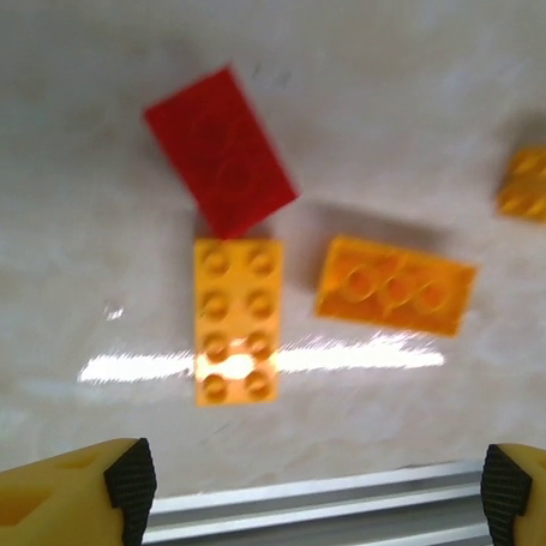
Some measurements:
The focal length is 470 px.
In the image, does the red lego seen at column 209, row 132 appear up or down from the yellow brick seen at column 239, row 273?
up
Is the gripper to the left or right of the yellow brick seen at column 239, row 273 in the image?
right
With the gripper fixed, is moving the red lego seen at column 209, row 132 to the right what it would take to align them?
yes
